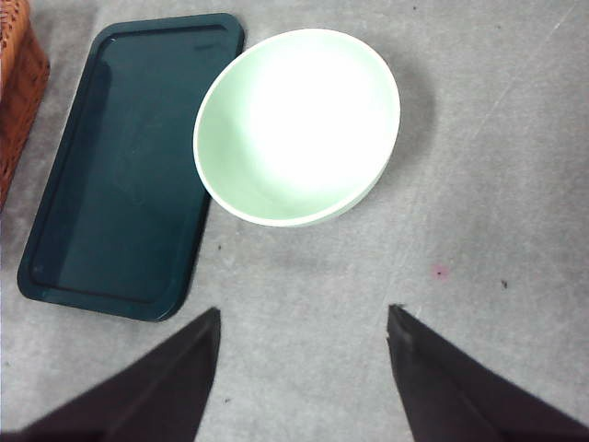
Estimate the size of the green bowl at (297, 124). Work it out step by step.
True size ≈ 13.5 cm
Opposite edges: (195, 127), (398, 127)
Apparent size = 398 - 195 = 203 px
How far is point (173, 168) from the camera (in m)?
0.343
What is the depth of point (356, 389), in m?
0.259
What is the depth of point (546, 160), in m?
0.264
